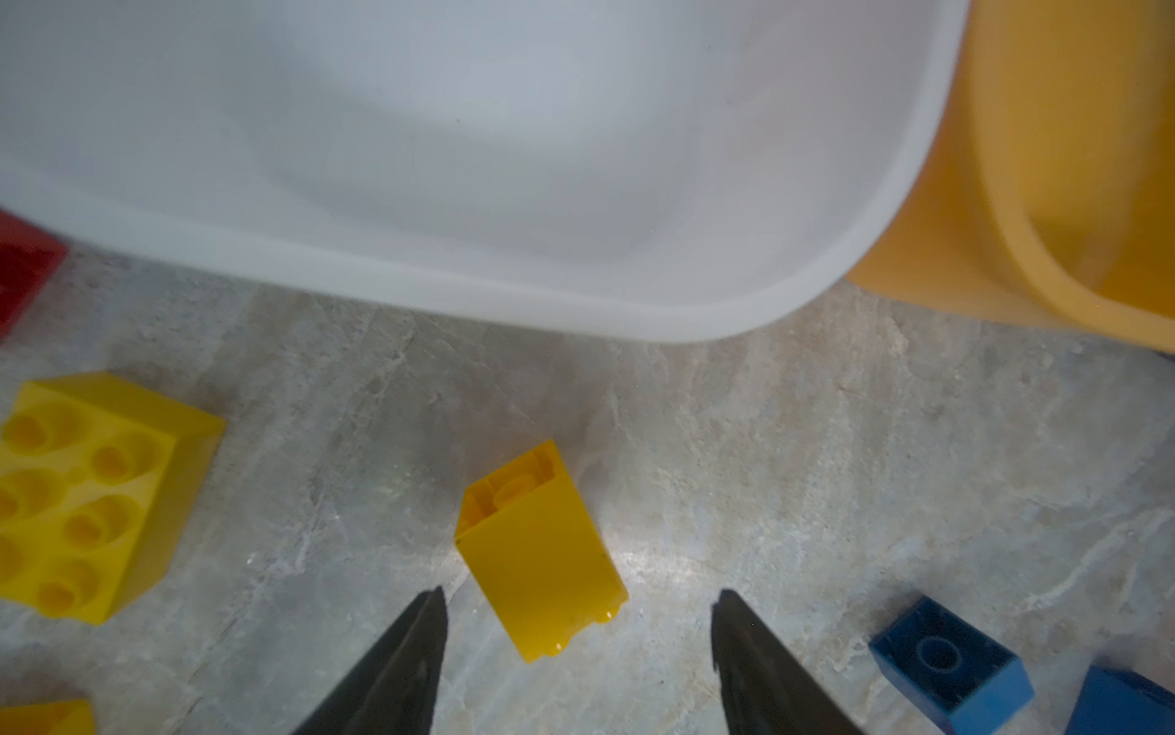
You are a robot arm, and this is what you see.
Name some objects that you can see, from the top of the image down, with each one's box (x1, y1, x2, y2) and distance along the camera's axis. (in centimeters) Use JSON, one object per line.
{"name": "yellow toy brick", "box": [455, 441, 629, 663], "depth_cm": 10.4}
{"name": "blue toy brick", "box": [870, 597, 1034, 735], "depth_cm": 14.6}

